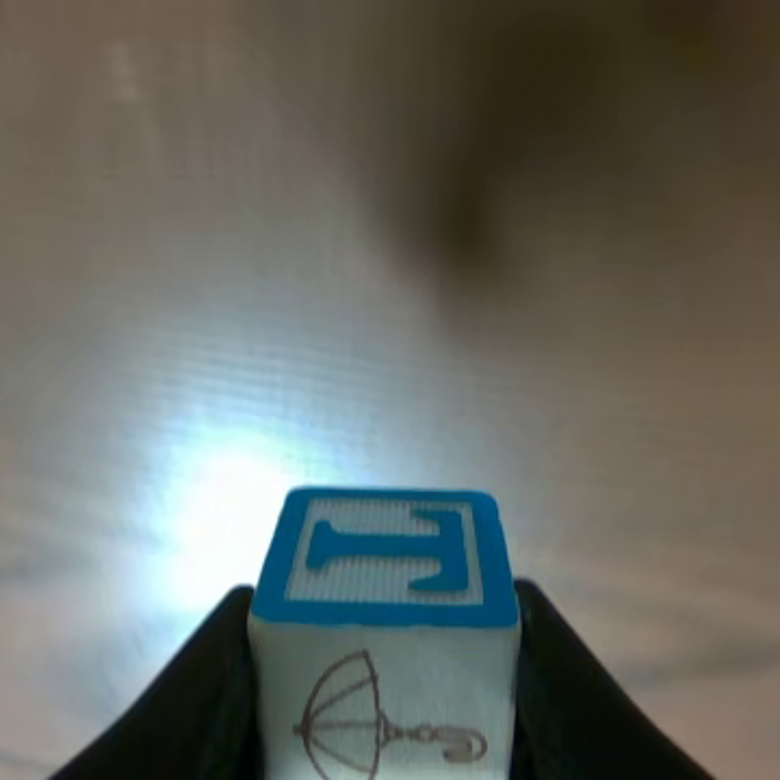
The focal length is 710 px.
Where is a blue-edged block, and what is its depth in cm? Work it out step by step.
Pixel: (386, 607)
Opposite edges: (250, 632), (516, 632)
Size in pixels = 516 - 250 = 266 px
True size ≈ 2.9 cm
Distance = focal length × true size / size in pixels = 710 × 2.9 / 266 = 7.7 cm
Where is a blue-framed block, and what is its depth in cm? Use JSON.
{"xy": [492, 614], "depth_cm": 7.7}
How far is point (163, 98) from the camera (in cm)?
16.1
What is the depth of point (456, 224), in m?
0.163
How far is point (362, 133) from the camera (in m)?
0.160
